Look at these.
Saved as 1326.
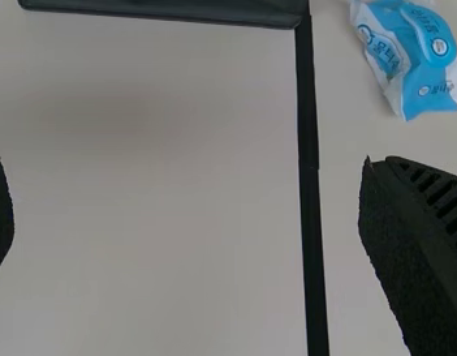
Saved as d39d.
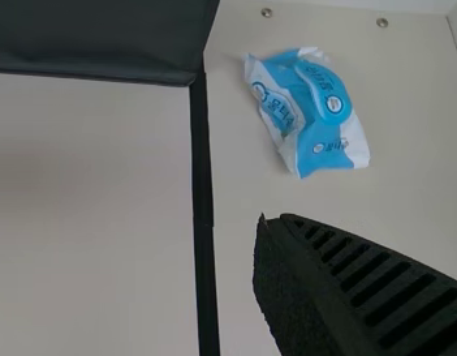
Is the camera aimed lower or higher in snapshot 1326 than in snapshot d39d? Lower
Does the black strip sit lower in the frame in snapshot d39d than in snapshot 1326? Yes
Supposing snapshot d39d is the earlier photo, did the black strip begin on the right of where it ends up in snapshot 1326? No
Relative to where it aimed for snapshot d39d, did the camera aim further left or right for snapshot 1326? Left
